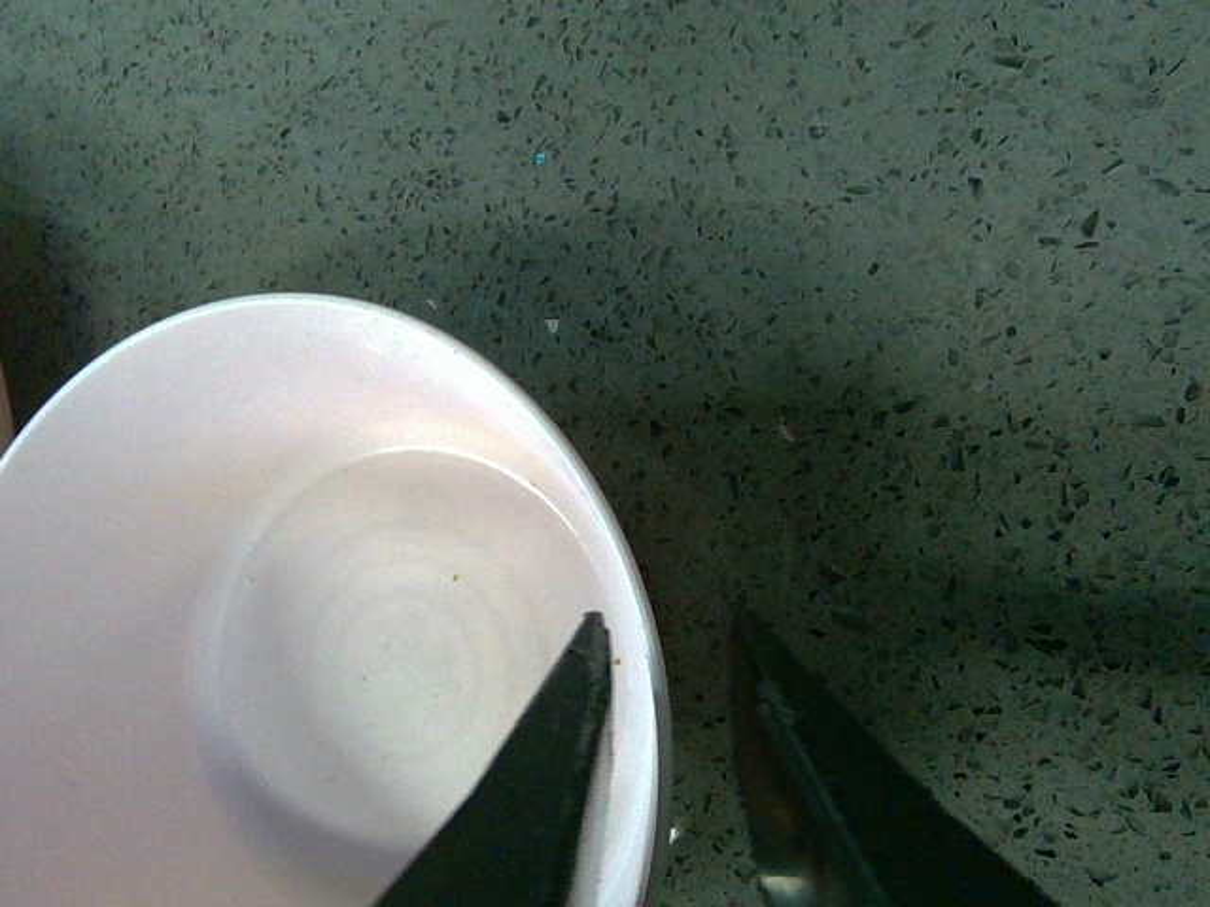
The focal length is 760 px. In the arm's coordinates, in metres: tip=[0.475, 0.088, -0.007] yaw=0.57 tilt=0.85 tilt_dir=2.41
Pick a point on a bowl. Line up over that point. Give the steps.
Bowl: at (286, 626)
Going straight down, the gripper lands at: (664, 631)
Offset right in the image: about -0.079 m
Offset up in the image: about 0.002 m
Image right, in the arm's axes = (cos(yaw), sin(yaw)) = (cos(0.57), sin(0.57)) = (0.842, 0.540)
Image up, in the arm's axes = (-sin(yaw), cos(yaw)) = (-0.540, 0.842)
Move = offset right * image right + offset up * image up = -0.079 * (0.842, 0.540) + 0.002 * (-0.540, 0.842) = (-0.068, -0.041) m
New position = tip + move = (0.475, 0.088) + (-0.068, -0.041) = (0.407, 0.047) m
Length of the move = sqrt((-0.068)^2 + (-0.041)^2) = 0.079 m
Already lined up (within 0.02 m)? 0.079 >= 0.02, so no
